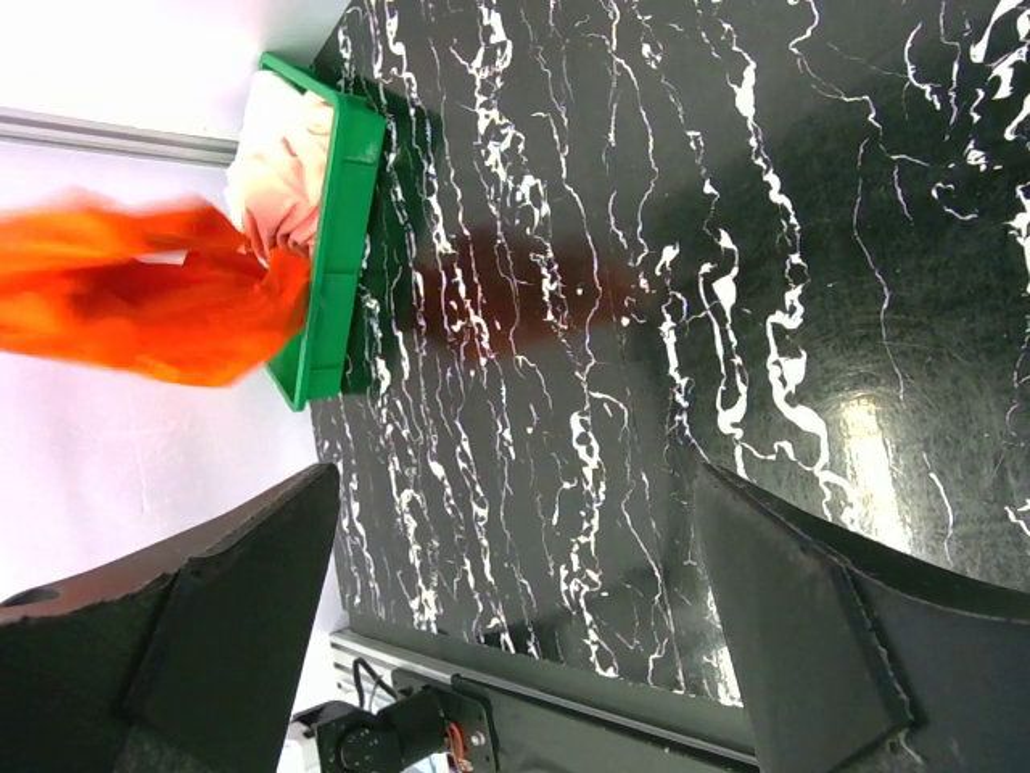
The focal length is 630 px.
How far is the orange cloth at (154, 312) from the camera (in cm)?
53.1
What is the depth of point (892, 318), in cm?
30.4
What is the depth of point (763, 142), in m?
0.34
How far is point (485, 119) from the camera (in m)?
0.53
